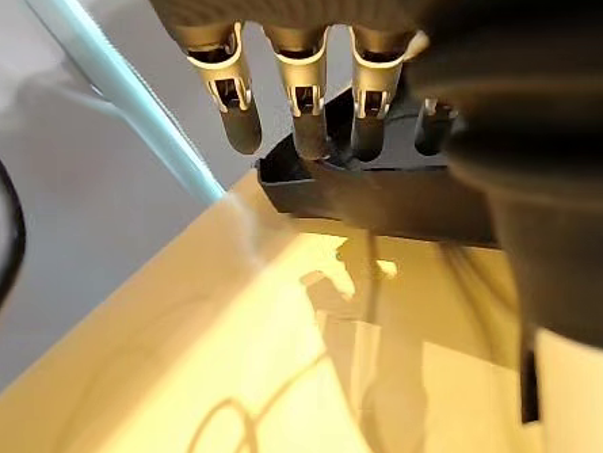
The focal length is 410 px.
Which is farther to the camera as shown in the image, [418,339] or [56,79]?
[56,79]

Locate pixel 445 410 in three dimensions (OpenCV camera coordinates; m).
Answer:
(0.042, 0.053, 0.116)

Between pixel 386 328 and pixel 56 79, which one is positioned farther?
pixel 56 79

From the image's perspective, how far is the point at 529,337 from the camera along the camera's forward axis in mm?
65

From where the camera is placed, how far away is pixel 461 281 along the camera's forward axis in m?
0.154

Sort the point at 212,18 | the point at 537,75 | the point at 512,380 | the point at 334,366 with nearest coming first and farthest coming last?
1. the point at 537,75
2. the point at 212,18
3. the point at 512,380
4. the point at 334,366

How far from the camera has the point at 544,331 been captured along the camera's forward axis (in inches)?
2.39

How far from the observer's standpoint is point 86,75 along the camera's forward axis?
56.2 cm

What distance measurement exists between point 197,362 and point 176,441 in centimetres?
3.8

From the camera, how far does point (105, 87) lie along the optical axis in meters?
0.577

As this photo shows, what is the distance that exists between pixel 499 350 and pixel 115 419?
172 mm

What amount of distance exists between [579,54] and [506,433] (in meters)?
0.096

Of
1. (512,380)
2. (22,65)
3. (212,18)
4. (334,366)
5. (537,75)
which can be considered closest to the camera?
(537,75)

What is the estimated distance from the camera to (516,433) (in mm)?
101

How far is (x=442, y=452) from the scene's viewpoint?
0.353ft

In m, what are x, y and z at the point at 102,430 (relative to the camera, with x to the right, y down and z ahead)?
(-0.091, 0.093, 0.195)

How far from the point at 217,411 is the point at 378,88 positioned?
0.454ft

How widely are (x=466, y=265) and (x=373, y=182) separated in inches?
2.07

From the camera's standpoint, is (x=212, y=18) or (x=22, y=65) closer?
(x=212, y=18)

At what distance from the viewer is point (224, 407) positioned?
0.168m

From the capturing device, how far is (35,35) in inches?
20.82

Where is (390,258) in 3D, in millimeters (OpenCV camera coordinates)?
(42, 15, 186)

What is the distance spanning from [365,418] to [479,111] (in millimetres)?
106
